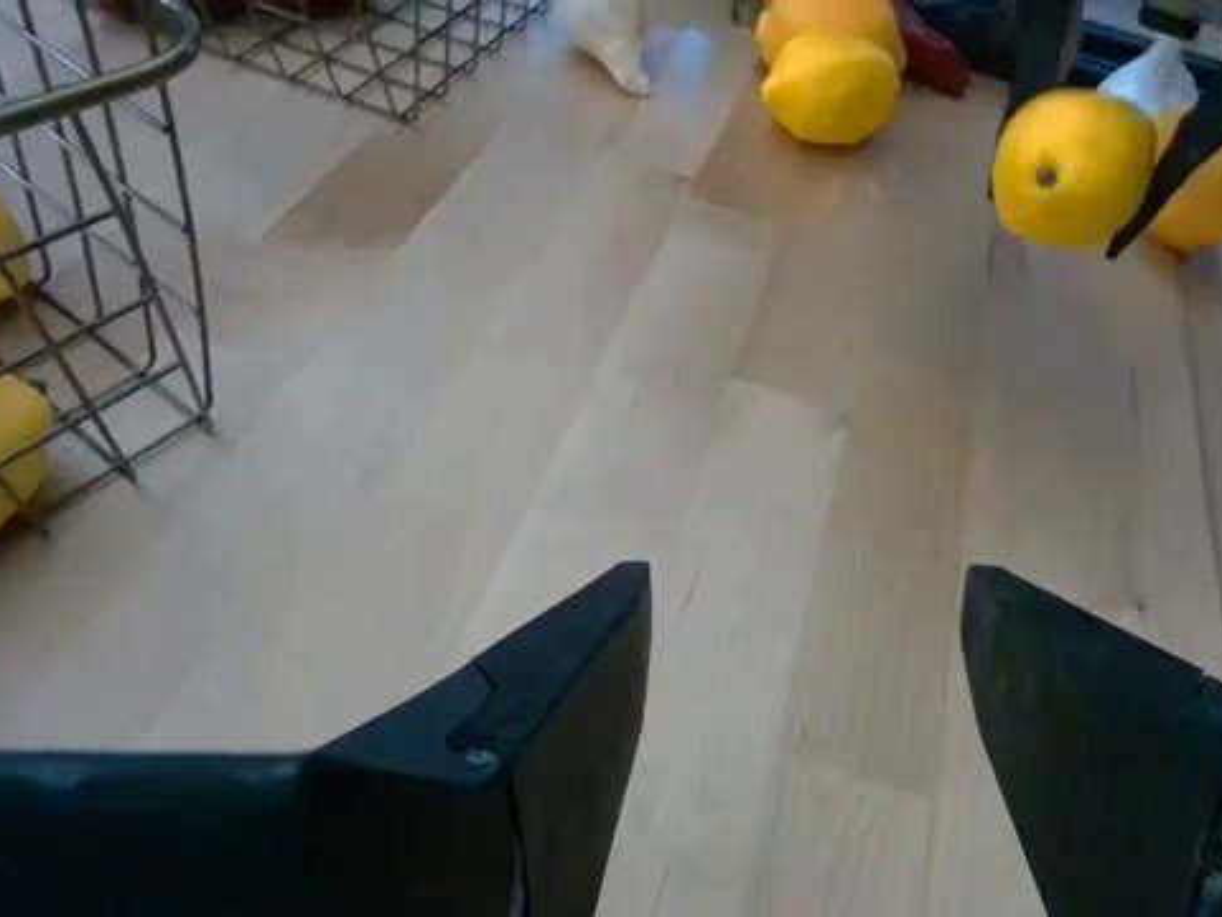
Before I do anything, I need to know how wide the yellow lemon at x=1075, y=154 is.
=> Looks like 4.9 cm.
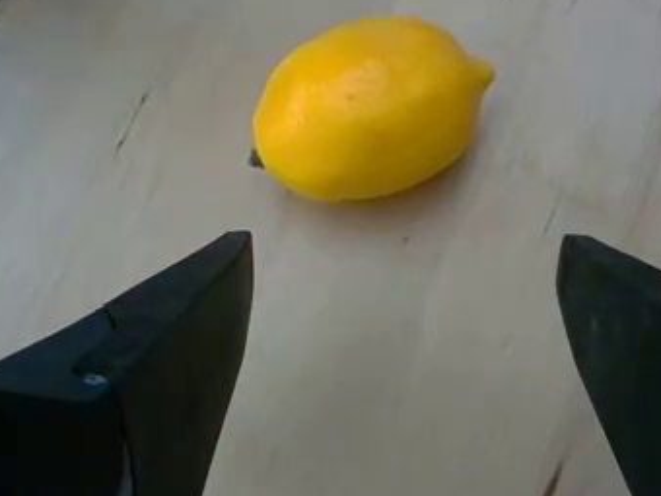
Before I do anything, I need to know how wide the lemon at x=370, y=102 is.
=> Looks like 6.0 cm.
